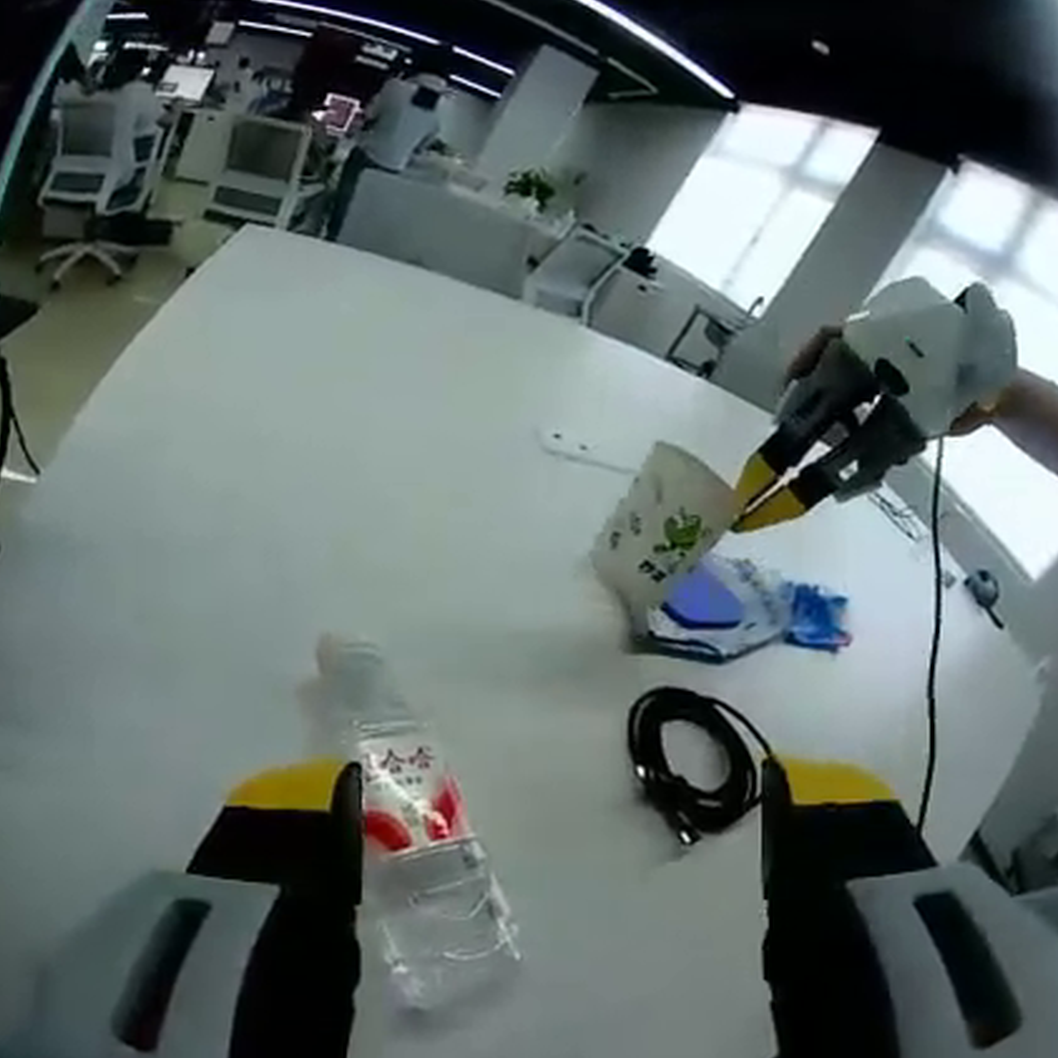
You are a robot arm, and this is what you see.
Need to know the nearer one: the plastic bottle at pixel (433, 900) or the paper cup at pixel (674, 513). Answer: The plastic bottle.
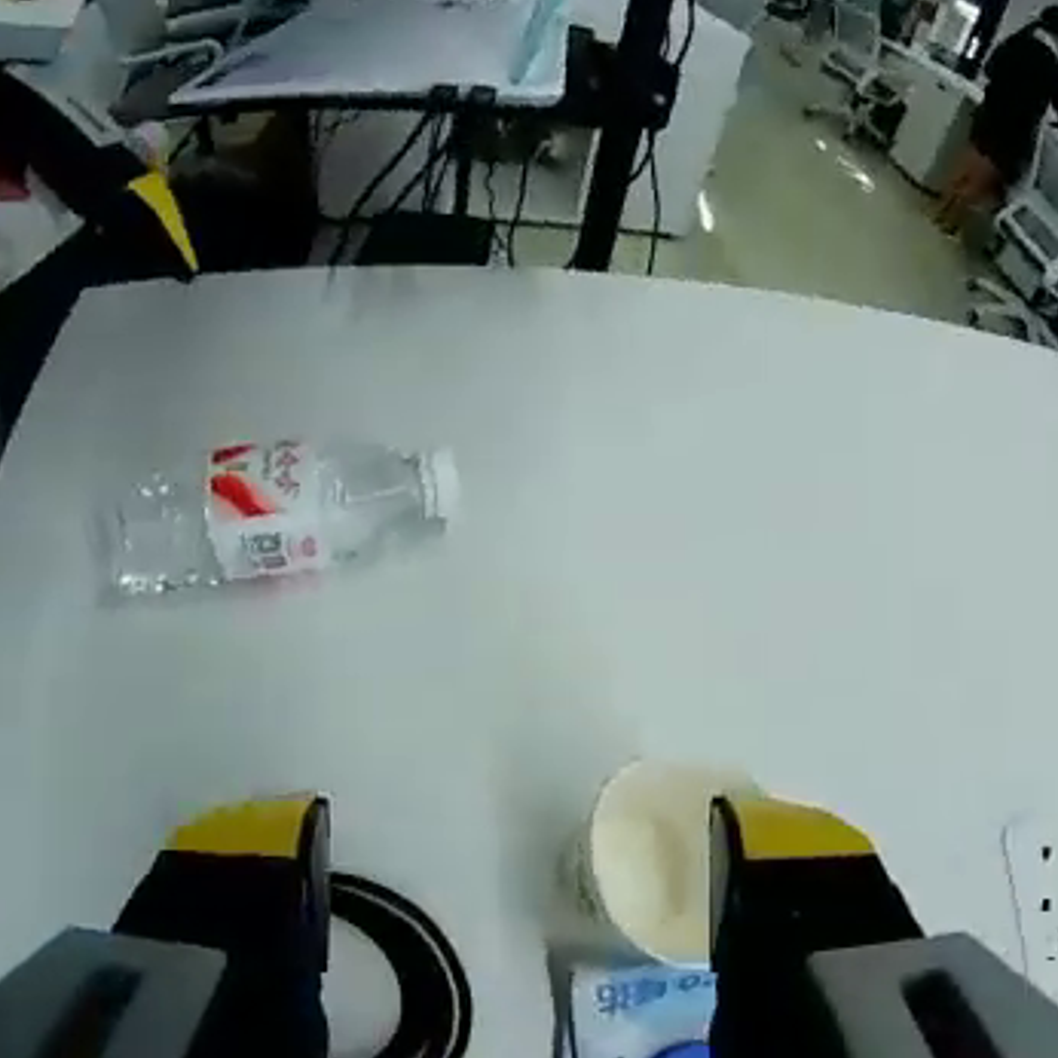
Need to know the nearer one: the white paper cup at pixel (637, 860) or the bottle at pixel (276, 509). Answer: The white paper cup.
